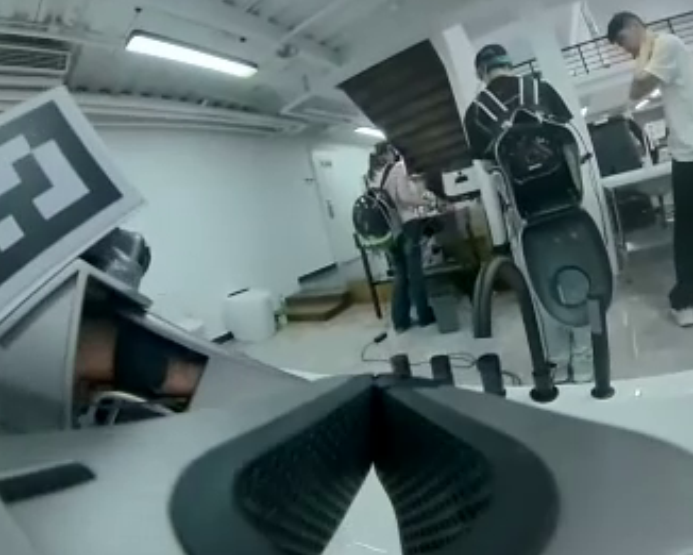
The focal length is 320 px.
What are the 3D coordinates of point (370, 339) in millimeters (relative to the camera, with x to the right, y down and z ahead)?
(200, 519, 2704)

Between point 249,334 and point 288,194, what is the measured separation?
2102mm

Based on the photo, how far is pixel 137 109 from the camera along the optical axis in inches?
97.35

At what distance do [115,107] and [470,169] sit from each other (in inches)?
148.70

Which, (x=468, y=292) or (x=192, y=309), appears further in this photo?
(x=192, y=309)

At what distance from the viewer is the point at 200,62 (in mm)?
2104

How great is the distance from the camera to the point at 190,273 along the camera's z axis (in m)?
3.358

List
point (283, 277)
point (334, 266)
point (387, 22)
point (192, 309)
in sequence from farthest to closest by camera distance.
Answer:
point (334, 266) → point (283, 277) → point (192, 309) → point (387, 22)

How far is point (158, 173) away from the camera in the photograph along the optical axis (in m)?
3.076

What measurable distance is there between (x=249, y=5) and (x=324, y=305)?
305.2 cm

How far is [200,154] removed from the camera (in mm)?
3458

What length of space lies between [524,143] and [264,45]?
8.969ft

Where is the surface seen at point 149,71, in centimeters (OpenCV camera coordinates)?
(-195.9, -189.6, 245.4)

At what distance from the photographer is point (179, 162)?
3.264 metres

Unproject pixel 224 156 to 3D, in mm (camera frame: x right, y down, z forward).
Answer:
(-1556, -1469, 3709)

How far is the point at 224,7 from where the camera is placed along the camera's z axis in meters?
1.855

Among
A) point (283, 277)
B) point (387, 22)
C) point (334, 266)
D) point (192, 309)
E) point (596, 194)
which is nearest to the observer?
point (596, 194)

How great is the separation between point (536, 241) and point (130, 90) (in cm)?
380.3

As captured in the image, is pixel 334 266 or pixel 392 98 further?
pixel 334 266

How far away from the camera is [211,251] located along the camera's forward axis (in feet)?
11.703

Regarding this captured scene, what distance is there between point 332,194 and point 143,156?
2.957m

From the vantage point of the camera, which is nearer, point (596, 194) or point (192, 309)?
point (596, 194)

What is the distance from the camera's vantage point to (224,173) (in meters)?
3.704
